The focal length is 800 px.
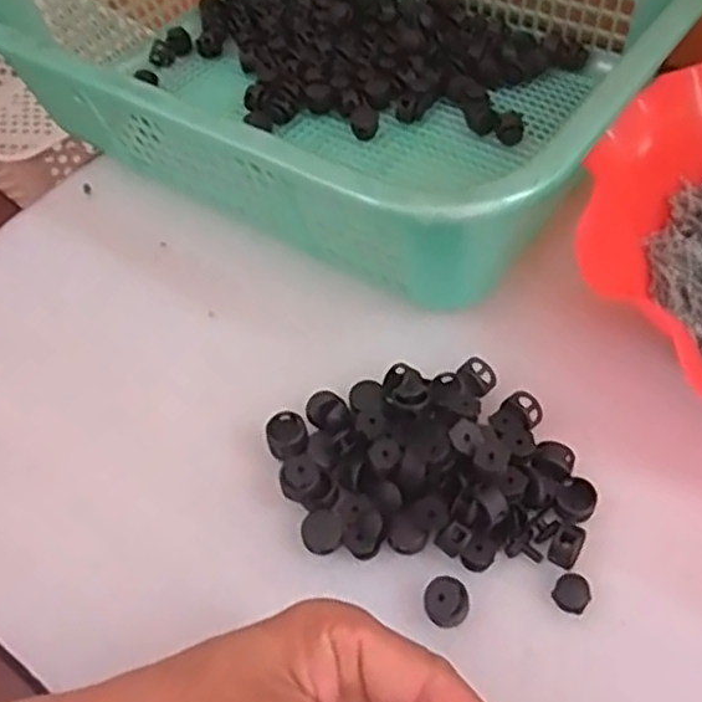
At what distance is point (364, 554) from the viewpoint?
0.326 metres

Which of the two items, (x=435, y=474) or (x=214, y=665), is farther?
(x=435, y=474)

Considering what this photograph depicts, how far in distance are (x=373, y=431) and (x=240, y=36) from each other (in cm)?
34.1

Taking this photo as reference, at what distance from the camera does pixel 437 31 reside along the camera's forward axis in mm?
524

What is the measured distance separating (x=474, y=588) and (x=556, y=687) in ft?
0.149

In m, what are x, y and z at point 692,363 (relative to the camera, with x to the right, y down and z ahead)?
(0.128, 0.005, 0.294)

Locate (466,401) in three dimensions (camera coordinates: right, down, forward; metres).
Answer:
(0.050, 0.022, 0.343)

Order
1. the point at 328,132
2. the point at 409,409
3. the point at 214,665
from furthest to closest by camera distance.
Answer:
1. the point at 328,132
2. the point at 409,409
3. the point at 214,665

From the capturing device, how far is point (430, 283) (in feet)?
1.231

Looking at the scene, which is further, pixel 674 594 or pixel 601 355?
pixel 601 355

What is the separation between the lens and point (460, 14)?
54.6 centimetres

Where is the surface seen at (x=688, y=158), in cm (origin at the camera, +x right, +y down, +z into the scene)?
(17.9, -10.2, 41.1)

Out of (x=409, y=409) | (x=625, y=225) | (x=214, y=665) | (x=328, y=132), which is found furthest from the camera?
(x=328, y=132)

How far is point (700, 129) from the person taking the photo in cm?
40.9

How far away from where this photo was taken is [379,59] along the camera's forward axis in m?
0.508

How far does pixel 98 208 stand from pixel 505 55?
0.269m

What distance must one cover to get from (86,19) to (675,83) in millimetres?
385

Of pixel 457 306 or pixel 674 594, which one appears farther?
pixel 457 306

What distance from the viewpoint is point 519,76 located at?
494 mm

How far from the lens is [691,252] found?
1.223 feet

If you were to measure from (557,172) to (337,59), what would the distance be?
0.859 feet

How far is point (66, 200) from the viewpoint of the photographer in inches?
19.10

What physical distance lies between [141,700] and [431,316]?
218mm
